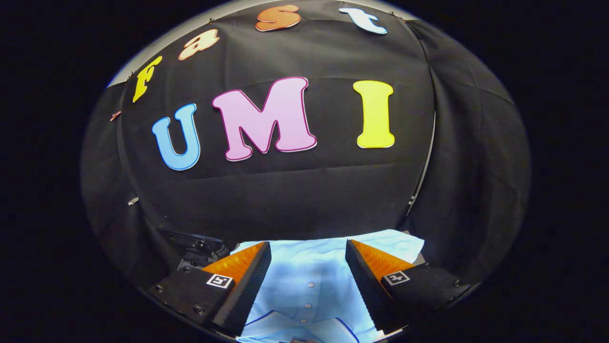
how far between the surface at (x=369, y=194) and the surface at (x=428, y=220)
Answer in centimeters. Straight line: 38.3 centimetres.
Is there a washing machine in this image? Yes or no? no
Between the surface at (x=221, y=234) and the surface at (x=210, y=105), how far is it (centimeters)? Roughly 75.7 centimetres.
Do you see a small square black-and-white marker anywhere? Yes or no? yes
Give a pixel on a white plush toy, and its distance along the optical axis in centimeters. There isn't a white plush toy in this view.
